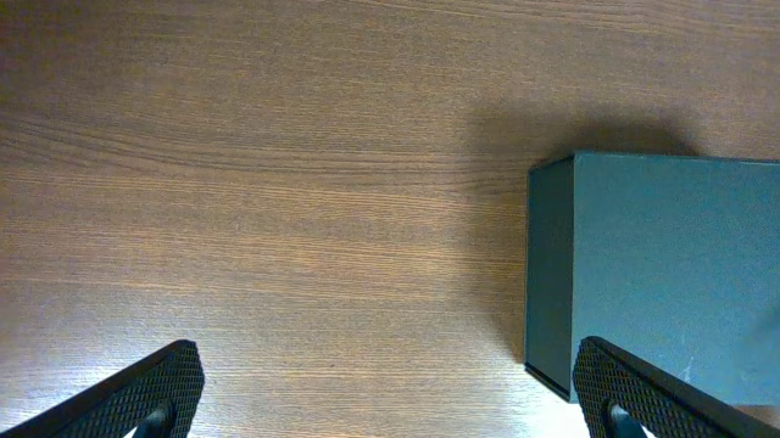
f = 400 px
How far left/right must the TCP travel to sit in line with the container near (670, 268)?
(1) left 0.206 metres
(2) right 0.206 metres
2
how far forward must the claw go to be level with the container near (670, 268)
(1) 0.174 metres
(2) 0.316 metres
1
